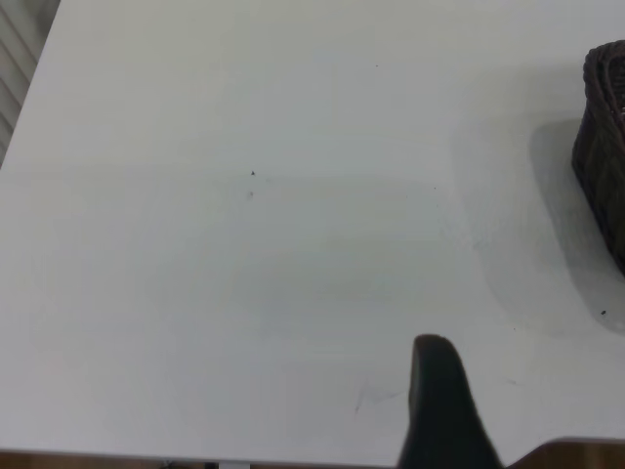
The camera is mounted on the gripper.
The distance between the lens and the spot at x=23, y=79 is 0.767 m.
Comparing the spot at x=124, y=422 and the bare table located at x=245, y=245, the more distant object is the bare table located at x=245, y=245.
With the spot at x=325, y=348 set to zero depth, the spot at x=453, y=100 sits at 0.111 m.
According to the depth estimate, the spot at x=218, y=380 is 0.426 m from the camera.
